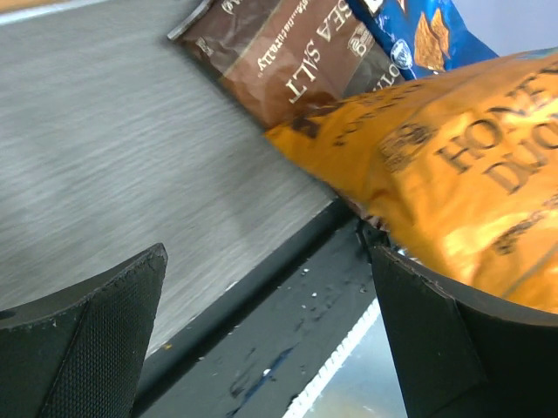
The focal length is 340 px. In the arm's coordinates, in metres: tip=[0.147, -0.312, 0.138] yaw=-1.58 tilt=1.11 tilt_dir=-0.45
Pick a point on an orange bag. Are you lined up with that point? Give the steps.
Orange bag: at (448, 156)
Where the gripper would land if lowered straight down: (158, 245)
Error right in the picture ≈ 0.086 m
Error up in the picture ≈ 0.049 m
Picture right, in the arm's axes = (cos(yaw), sin(yaw)) = (cos(-1.58), sin(-1.58)) = (-0.009, -1.000)
Picture up, in the arm's axes = (-sin(yaw), cos(yaw)) = (1.000, -0.009)
Move = error right · picture right + error up · picture up = 0.086 · (-0.009, -1.000) + 0.049 · (1.000, -0.009) = (0.048, -0.086) m
Target = tip + move = (0.147, -0.312) + (0.048, -0.086) = (0.195, -0.398) m
Length of the move = √(0.048² + (-0.086)²) = 0.098 m
Lined up (within 0.02 m)? 0.098 ≥ 0.02, so no
